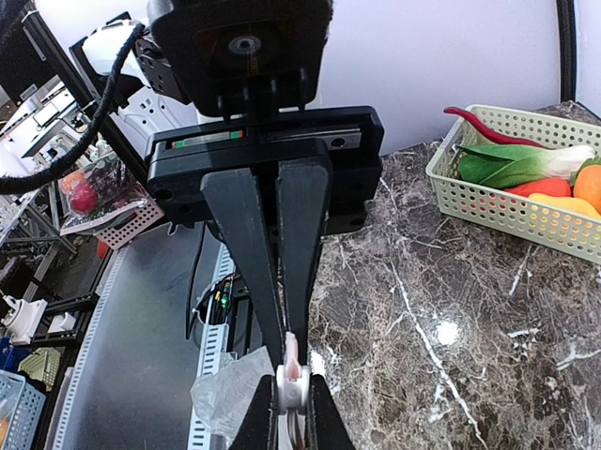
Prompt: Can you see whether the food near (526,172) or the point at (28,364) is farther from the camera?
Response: the point at (28,364)

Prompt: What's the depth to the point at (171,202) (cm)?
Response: about 12.9 cm

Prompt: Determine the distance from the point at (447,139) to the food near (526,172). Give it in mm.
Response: about 133 mm

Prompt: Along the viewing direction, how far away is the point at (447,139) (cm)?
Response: about 44.3 cm

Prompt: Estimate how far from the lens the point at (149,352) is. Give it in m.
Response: about 0.507 m

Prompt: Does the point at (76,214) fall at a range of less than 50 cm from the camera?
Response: no

